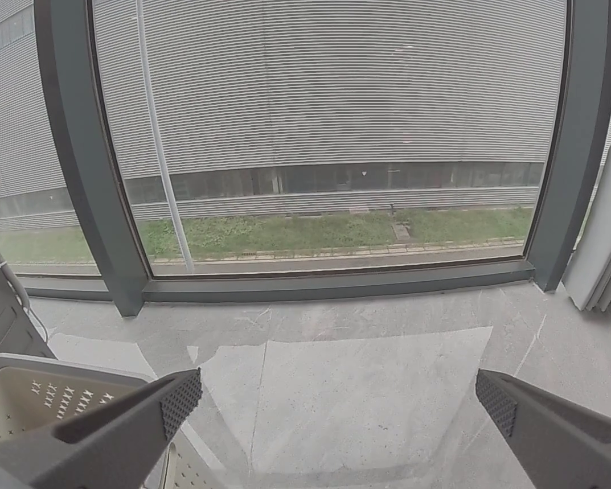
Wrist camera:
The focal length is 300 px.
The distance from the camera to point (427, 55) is 67.1 cm.
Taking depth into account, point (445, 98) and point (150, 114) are 85.2 cm apart.
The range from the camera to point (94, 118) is 70.5 cm.
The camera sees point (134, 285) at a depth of 94.1 cm.
